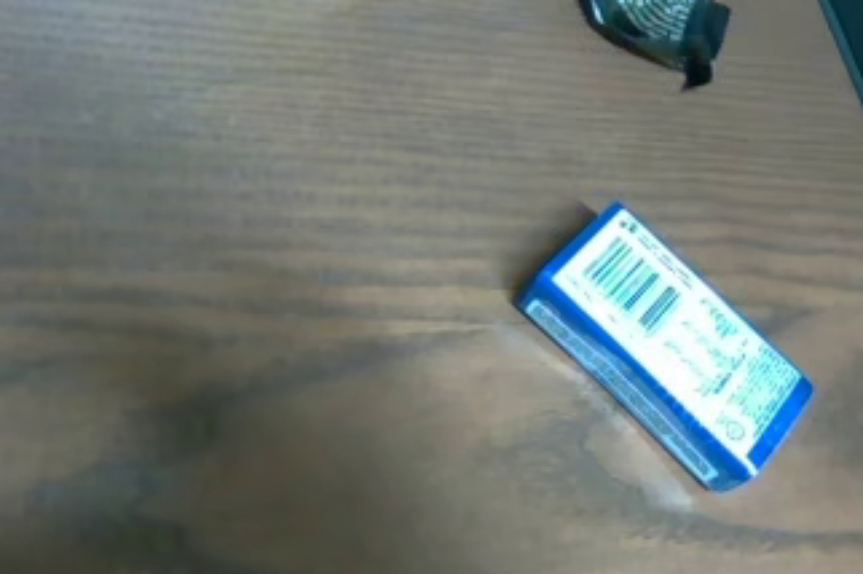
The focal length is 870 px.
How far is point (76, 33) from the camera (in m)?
0.229
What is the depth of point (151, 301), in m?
0.209
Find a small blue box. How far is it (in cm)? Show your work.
Pixel: (617, 301)
Endpoints: (566, 248), (774, 449)
Size in the image = sqrt((774 - 566)**2 + (449 - 248)**2) = 289 px
Actual size ~ 7.5 cm
Distance from the camera = focal length * actual size / size in the image = 870 * 7.5 / 289 = 22.6 cm
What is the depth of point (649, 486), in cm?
23.5
